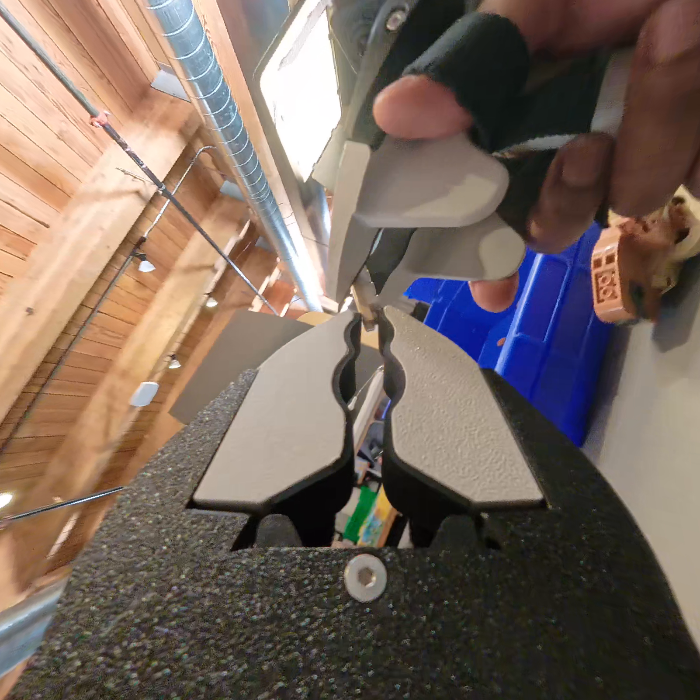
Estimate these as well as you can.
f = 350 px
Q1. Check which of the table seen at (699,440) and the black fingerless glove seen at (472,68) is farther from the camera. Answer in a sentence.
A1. I think the table.

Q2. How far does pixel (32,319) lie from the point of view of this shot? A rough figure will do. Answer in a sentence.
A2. Its depth is about 93 inches.

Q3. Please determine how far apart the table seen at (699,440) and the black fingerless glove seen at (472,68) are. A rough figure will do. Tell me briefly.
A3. 8 inches

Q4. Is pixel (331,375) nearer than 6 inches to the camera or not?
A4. Yes

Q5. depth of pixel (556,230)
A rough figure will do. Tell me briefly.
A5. 5 inches, roughly.

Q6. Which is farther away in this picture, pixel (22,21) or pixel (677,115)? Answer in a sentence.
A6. The farther one is pixel (22,21).

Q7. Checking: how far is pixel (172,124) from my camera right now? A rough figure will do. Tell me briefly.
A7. Depth: 102 inches.

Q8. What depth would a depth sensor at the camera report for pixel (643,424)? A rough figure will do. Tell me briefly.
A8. About 8 inches from the camera.

